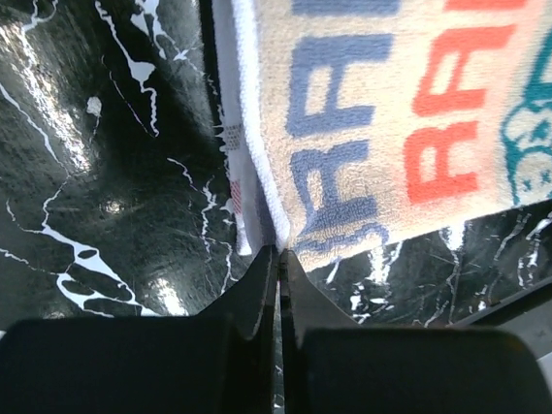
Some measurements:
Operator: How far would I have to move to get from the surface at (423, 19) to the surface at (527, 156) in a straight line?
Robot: About 90 mm.
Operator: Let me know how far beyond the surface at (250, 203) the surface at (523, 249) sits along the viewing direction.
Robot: About 127 mm.
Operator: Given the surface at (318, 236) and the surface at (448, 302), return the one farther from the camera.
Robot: The surface at (448, 302).
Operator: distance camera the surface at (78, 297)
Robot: About 175 mm.
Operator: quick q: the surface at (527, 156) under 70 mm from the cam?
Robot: No.
